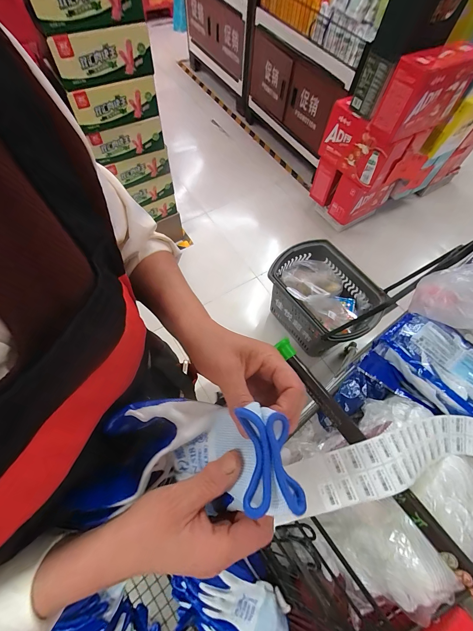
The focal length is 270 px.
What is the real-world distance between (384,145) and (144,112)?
1034 mm

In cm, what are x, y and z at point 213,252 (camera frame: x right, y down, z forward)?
(-14.8, -41.3, 177.9)

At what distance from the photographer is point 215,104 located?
2246 millimetres

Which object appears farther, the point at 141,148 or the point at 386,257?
the point at 386,257

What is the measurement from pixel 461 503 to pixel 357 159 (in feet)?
4.827

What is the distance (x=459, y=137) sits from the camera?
1456mm

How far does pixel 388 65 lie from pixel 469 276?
1.105 m

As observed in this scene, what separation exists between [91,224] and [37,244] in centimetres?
4.9

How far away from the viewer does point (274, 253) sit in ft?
6.744

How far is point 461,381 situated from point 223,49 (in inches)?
102.18

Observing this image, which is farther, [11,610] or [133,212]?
[133,212]

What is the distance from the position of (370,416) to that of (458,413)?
15.5cm

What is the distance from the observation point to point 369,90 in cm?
120.3

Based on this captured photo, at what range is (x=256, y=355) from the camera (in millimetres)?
240

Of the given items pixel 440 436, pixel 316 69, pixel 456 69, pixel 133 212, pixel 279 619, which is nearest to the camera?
pixel 133 212

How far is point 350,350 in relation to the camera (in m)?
1.323

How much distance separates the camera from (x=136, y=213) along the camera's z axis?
0.324m

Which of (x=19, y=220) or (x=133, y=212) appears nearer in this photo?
(x=19, y=220)

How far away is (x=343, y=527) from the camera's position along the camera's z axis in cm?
45.4

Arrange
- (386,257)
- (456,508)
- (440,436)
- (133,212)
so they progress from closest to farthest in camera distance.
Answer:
(133,212), (456,508), (440,436), (386,257)

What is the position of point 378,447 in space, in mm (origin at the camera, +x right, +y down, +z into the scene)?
(203, 188, 388)

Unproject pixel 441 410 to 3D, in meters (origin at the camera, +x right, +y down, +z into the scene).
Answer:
(0.369, 0.171, 0.492)

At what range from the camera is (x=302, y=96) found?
1.621 metres
